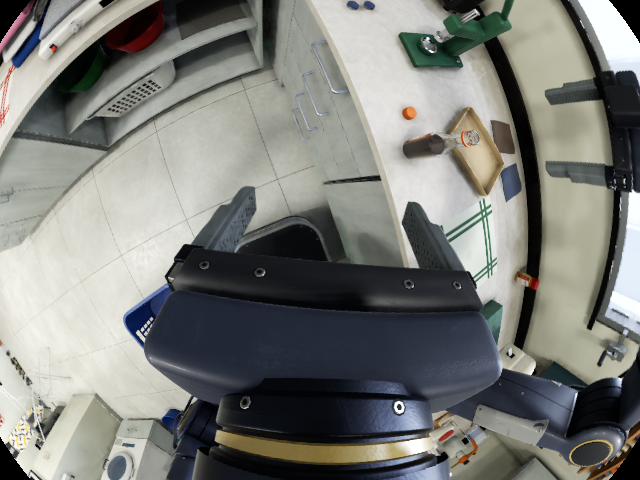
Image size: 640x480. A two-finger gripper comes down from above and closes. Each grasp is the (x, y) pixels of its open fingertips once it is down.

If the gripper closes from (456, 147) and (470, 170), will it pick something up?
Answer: No

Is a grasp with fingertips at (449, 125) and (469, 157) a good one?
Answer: Yes

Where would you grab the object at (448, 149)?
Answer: [[454, 125], [462, 155]]

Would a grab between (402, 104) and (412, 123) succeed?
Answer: Yes

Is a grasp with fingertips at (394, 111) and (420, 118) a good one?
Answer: Yes

